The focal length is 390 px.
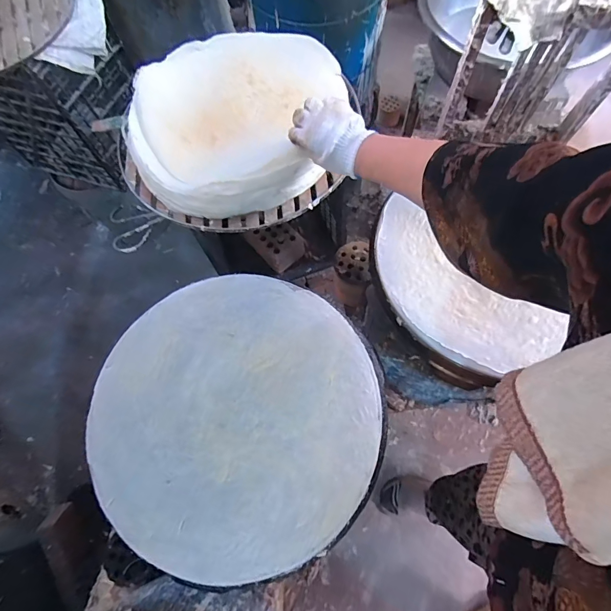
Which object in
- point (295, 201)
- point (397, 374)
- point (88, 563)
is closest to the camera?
point (295, 201)

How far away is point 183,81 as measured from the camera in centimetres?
74.9

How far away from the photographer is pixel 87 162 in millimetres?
1164

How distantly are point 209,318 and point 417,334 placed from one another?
29.5 centimetres

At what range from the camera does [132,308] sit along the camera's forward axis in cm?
158.3

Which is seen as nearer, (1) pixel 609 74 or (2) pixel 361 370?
(2) pixel 361 370

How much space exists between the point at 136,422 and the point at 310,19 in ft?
3.186

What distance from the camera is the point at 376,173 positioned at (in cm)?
50.9

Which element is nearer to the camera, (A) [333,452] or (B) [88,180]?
(A) [333,452]

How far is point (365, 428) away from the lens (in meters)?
0.497

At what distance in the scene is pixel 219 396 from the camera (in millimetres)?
509

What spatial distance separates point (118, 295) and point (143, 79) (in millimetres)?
1073

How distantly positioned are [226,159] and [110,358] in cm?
36.7

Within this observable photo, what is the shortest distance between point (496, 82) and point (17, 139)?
136.9 cm

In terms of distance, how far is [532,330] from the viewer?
1.726 ft

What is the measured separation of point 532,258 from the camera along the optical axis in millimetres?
304

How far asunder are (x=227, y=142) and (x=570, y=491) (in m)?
0.679

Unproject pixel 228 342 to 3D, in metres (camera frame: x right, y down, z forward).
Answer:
(-0.106, 0.051, 0.536)

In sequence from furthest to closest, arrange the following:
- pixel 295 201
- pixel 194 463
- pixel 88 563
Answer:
pixel 88 563 → pixel 295 201 → pixel 194 463

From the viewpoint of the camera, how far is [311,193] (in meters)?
0.720

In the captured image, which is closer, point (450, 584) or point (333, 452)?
point (333, 452)

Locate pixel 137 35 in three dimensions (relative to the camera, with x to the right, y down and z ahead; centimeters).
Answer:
(-49.5, -79.4, 114.1)

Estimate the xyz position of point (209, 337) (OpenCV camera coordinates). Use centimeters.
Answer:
(-13.4, 4.5, 53.9)
